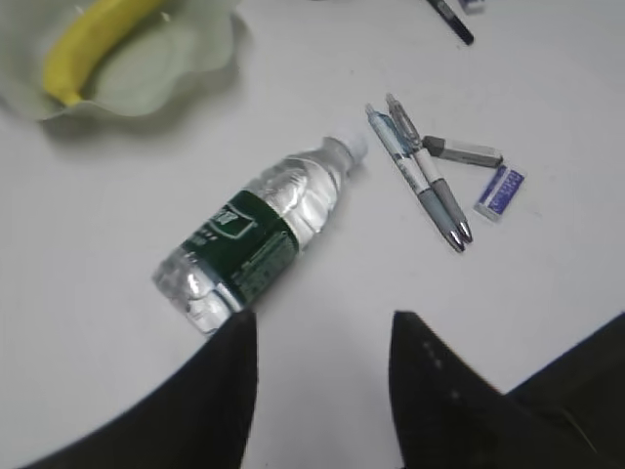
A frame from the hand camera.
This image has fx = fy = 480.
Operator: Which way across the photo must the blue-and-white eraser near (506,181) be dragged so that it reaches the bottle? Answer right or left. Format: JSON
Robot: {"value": "left"}
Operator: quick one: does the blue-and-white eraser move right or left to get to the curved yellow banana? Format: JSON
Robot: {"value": "left"}
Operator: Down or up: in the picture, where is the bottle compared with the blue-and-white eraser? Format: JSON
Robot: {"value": "down"}
